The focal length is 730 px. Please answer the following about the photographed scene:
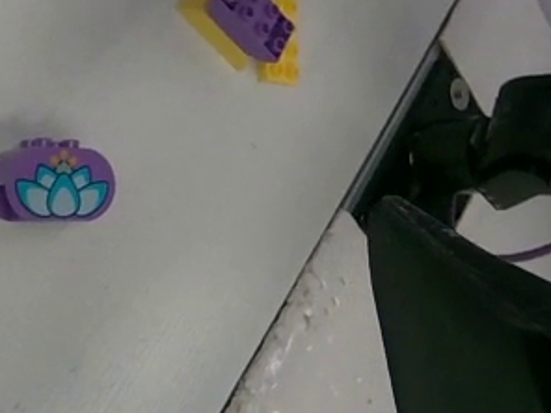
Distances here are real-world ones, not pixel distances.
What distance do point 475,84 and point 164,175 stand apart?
1.237 feet

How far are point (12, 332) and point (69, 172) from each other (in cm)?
8.9

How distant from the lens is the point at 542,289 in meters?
0.101

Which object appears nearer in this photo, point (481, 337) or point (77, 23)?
point (481, 337)

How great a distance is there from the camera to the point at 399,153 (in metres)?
0.604

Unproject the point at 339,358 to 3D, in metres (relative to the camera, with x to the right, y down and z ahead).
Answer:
(0.046, 0.110, 0.557)

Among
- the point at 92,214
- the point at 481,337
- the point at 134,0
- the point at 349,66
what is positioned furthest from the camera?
the point at 349,66

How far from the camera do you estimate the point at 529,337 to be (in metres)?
0.084

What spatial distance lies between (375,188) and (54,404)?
0.300 meters

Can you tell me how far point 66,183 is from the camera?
1.188 feet

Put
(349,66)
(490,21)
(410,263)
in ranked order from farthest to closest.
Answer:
(490,21) > (349,66) > (410,263)

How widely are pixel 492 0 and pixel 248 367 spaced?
456 millimetres

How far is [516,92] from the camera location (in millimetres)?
546

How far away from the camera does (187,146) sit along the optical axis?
45.7 cm

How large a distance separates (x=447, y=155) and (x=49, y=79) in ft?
1.076

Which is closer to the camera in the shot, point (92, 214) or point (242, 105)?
point (92, 214)

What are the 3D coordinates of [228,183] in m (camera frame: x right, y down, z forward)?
(-0.032, -0.016, 0.482)

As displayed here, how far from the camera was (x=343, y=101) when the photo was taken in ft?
1.863

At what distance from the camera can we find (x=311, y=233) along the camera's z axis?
21.27 inches

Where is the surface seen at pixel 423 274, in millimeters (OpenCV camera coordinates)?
(23, 10, 118)

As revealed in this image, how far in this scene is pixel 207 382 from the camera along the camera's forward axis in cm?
46.8

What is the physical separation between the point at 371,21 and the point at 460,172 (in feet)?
0.460

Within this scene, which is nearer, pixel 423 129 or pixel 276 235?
pixel 276 235
